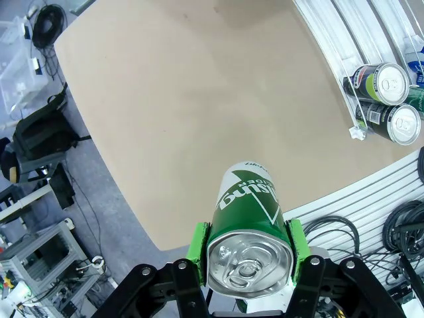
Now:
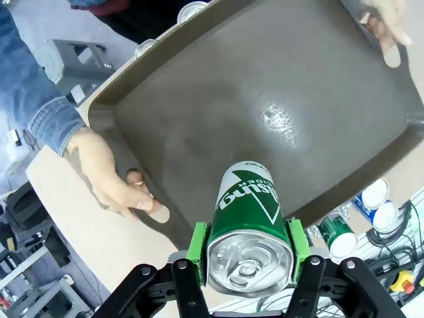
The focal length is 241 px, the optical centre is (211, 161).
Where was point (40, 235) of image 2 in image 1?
[45, 172]
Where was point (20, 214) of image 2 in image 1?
[28, 141]
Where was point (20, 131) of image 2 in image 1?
[42, 60]
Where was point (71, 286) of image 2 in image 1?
[70, 231]
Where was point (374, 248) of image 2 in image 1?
[423, 190]
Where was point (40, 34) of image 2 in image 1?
out of view
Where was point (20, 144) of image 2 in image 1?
[40, 72]
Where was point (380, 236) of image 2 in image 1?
out of view
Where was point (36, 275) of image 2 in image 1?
[35, 218]
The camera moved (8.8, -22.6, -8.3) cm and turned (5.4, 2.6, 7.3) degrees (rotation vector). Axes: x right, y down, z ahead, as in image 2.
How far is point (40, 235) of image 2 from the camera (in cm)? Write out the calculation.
Match in image 1: (45, 172)
Lens distortion: too large to triangulate
Estimated depth ≈ 166.3 cm
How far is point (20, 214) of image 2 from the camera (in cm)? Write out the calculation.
Match in image 1: (28, 141)
Lens distortion: too large to triangulate
Estimated depth ≈ 122.8 cm
